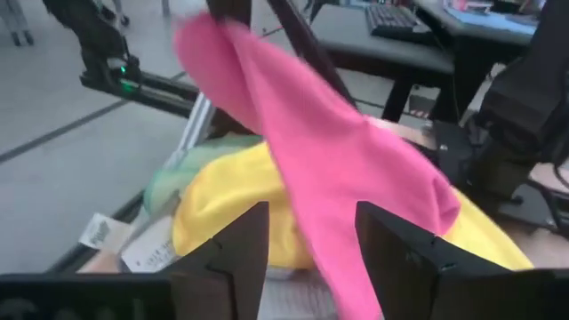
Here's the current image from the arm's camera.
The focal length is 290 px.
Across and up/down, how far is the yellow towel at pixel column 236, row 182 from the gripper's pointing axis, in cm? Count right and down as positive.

[-6.0, 6.6]

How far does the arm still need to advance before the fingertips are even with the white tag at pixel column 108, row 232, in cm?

9.2

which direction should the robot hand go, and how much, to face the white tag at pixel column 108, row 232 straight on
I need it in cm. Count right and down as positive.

[-14.8, 7.4]

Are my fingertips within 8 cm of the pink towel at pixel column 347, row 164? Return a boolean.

False

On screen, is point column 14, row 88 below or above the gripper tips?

Above

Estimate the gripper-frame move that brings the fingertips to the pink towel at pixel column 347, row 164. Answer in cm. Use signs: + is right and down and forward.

[4.0, 2.9, 12.4]

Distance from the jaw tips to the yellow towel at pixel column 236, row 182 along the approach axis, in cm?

16.8

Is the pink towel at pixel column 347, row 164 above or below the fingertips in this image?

Above

